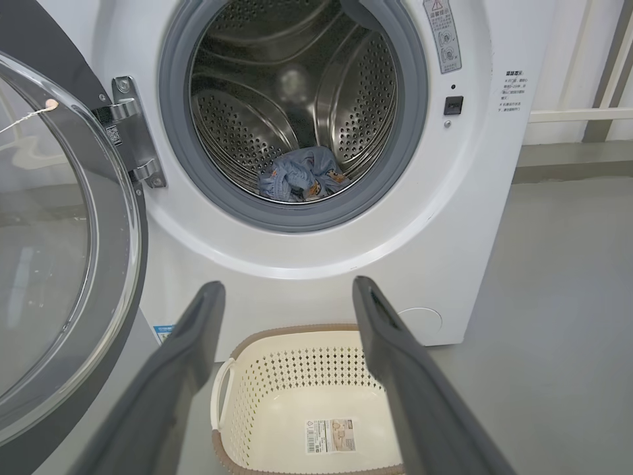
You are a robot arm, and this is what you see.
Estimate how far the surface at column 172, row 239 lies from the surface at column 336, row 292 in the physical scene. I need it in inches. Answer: 10.2 inches
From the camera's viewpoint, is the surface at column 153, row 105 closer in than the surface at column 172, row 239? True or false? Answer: True
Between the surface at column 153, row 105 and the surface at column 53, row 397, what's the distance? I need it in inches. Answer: 11.9 inches
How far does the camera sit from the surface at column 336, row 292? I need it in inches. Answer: 20.3 inches
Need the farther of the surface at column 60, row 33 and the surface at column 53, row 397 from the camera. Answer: The surface at column 60, row 33
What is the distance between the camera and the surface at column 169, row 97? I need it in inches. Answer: 13.8 inches
